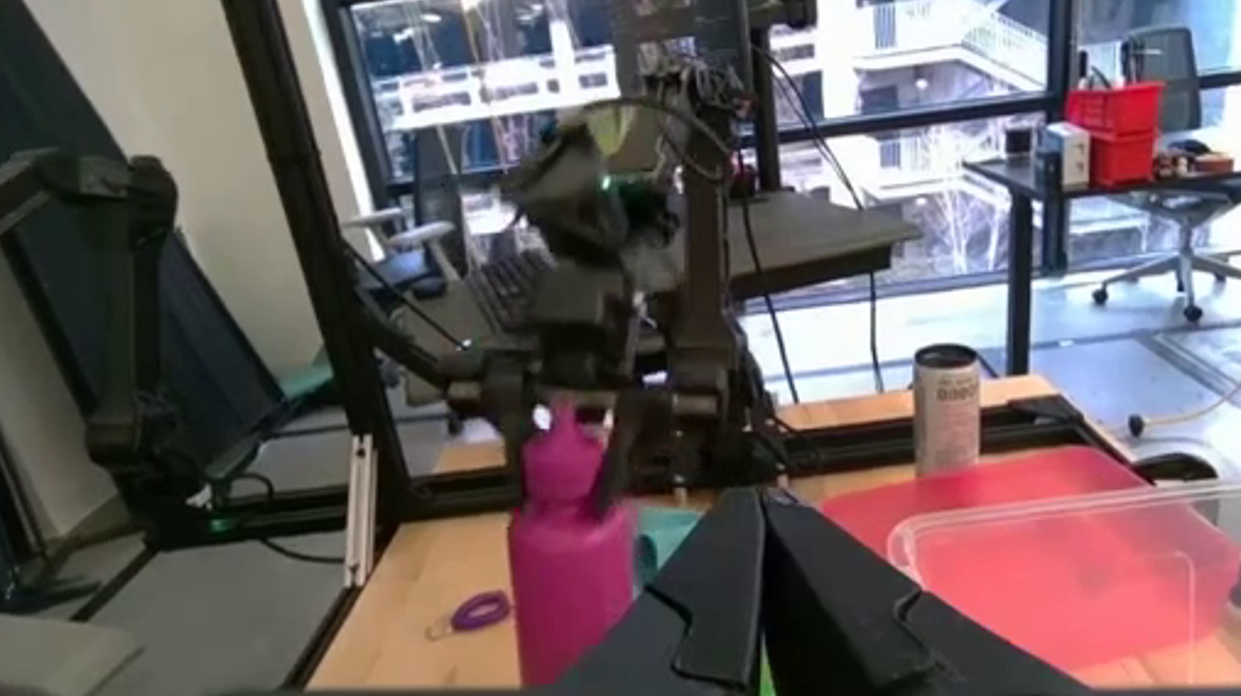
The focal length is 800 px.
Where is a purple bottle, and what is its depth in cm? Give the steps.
Pixel: (570, 547)
Opposite edges: (508, 544), (631, 544)
Size in the image = 631 - 508 = 123 px
True size ~ 7.2 cm
Distance from the camera = focal length * true size / size in the image = 800 * 7.2 / 123 = 46.8 cm
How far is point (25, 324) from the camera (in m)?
2.542
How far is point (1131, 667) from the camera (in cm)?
54.1
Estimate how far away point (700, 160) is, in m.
0.719
